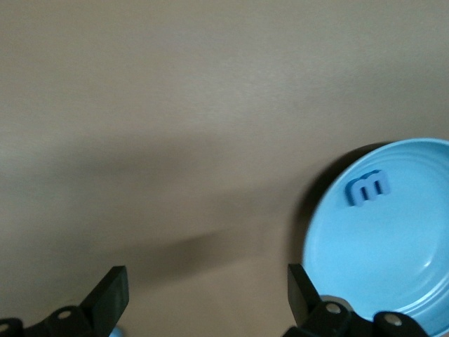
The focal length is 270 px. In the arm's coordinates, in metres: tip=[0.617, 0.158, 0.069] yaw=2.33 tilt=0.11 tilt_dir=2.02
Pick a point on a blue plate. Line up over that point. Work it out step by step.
Blue plate: pixel (376, 243)
Spot straight below the gripper: (203, 225)
Error right in the image ≈ 0.162 m
Error up in the image ≈ -0.025 m
Image right, in the arm's axes = (cos(yaw), sin(yaw)) = (cos(2.33), sin(2.33)) = (-0.688, 0.725)
Image up, in the arm's axes = (-sin(yaw), cos(yaw)) = (-0.725, -0.688)
Move = error right × image right + error up × image up = 0.162 × (-0.688, 0.725) + (-0.025) × (-0.725, -0.688) = (-0.093, 0.135) m
New position = tip + move = (0.617, 0.158) + (-0.093, 0.135) = (0.524, 0.293) m
Distance to move = √((-0.093)² + 0.135²) = 0.164 m
Already lined up (within 0.02 m)? 0.164 ≥ 0.02, so no
